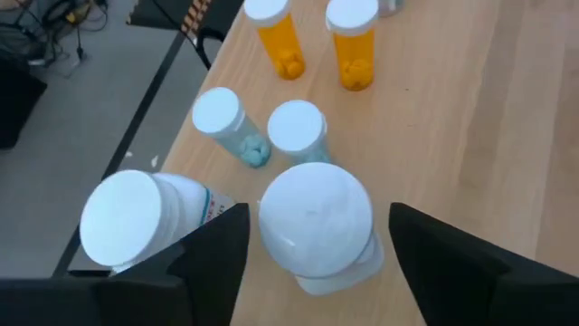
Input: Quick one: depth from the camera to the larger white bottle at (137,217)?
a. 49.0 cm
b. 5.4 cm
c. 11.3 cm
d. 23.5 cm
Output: c.
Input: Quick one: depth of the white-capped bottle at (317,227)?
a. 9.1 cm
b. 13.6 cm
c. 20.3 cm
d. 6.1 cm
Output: a.
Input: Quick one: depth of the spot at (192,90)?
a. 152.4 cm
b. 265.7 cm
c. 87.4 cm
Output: a.
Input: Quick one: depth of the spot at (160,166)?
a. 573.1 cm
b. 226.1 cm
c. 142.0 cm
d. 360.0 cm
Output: c.
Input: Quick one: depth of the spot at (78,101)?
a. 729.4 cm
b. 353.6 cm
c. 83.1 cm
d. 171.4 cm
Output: d.
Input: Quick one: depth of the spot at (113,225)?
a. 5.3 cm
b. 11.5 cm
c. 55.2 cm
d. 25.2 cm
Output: b.
